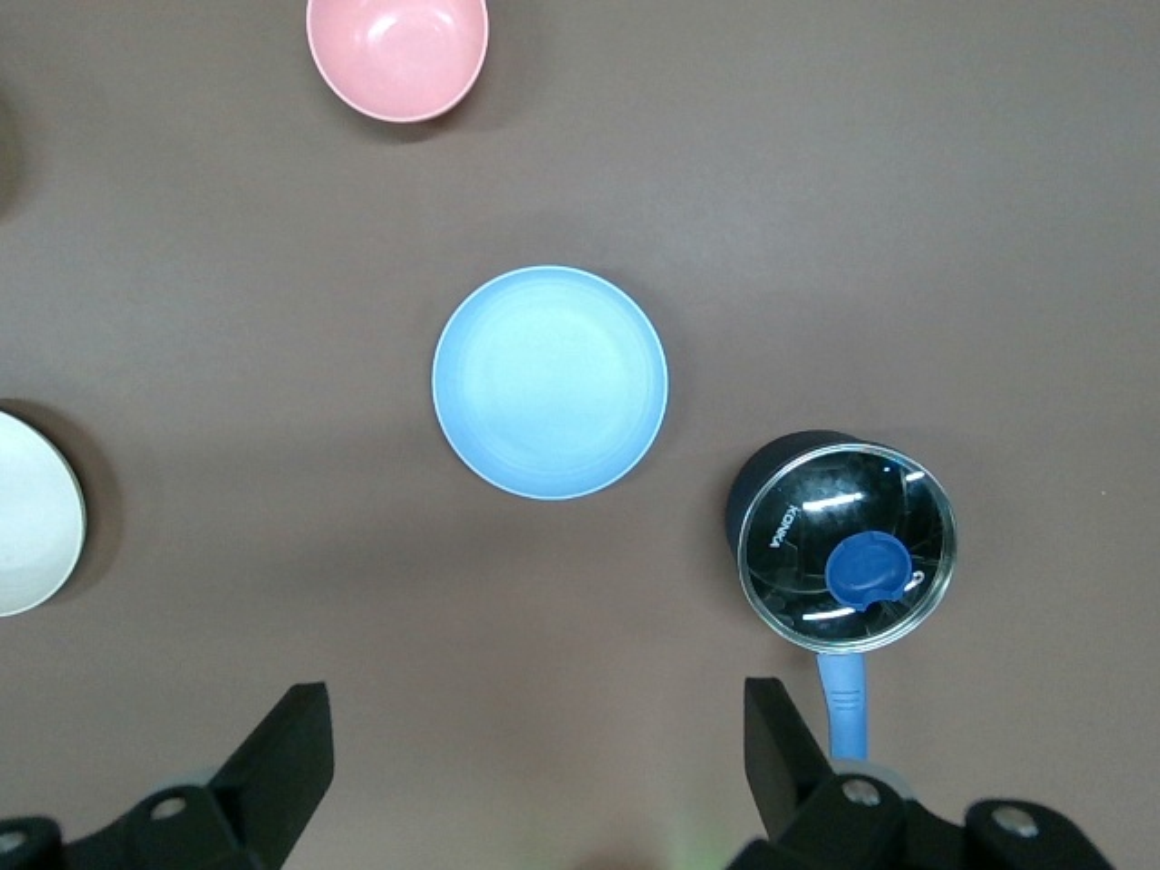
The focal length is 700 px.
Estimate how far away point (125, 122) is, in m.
0.583
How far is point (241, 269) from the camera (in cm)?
60.4
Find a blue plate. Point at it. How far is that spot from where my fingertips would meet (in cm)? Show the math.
Where the fingertips would meet: pixel (538, 693), depth ≈ 16.4 cm
Blue plate: pixel (550, 381), depth ≈ 61.7 cm
Forward = object depth - fingertip depth = 61.7 - 16.4 = 45.3 cm
Right of the fingertips ≈ -1.9 cm
Down from the fingertips ≈ -10.9 cm
Straight-line distance = √(forward² + right² + down²) = √(45.3² + (-1.9)² + (-10.9)²) = 46.6 cm
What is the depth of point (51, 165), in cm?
59.0
